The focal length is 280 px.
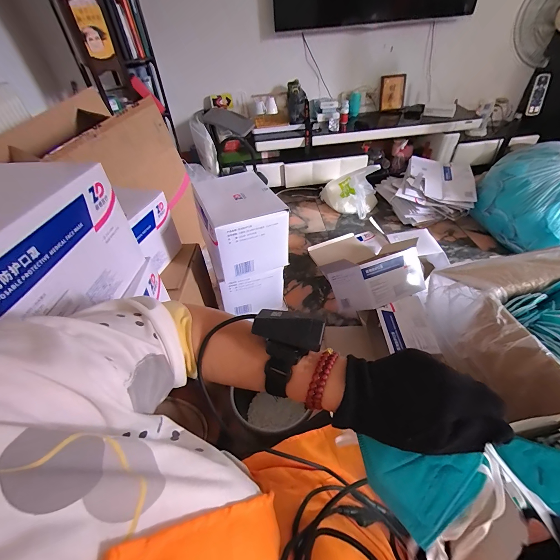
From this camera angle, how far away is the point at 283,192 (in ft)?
6.579

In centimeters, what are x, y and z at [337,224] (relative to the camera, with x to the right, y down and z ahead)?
(36.9, -35.3, 181.0)

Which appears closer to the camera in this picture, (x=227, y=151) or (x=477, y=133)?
(x=227, y=151)

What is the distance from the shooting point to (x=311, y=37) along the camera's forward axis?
178.6 cm

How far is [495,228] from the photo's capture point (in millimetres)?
1504

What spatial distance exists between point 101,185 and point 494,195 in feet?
5.795

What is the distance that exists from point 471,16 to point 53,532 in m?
2.545

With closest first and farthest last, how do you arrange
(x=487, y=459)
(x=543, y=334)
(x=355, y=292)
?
(x=487, y=459) → (x=543, y=334) → (x=355, y=292)

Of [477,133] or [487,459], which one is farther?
[477,133]

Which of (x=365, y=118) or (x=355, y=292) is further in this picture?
(x=365, y=118)

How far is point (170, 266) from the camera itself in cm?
76.8

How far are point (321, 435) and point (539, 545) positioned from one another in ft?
0.992

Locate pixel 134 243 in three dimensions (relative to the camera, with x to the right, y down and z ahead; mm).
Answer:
(-250, -63, 488)

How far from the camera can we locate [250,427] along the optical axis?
28.79 inches

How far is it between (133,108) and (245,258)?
0.703 meters

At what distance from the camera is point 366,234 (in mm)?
1384

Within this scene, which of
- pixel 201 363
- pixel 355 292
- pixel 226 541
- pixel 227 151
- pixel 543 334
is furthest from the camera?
pixel 227 151

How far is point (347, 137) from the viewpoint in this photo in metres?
1.782

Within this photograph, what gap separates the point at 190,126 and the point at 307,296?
47.72 inches

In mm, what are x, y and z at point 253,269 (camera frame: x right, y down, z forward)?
(-71, -29, 764)

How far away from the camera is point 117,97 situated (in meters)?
1.459

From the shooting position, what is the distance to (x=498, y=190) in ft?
4.760

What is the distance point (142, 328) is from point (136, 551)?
166 mm
